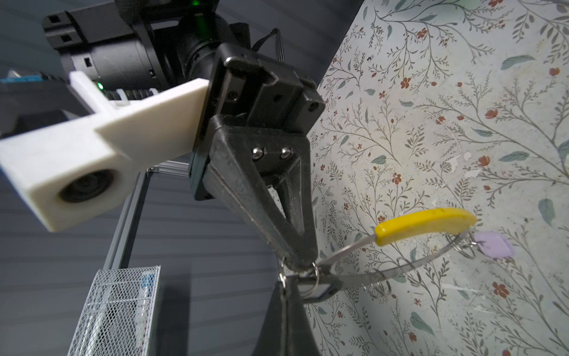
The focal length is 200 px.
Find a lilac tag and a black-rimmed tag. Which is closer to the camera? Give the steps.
Lilac tag: at (492, 245), depth ≈ 24.0 cm
Black-rimmed tag: at (323, 291), depth ≈ 11.6 cm
Depths: 11.6 < 24.0
Closer: black-rimmed tag
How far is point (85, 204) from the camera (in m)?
0.084
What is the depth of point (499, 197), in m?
0.241
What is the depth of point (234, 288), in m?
0.593
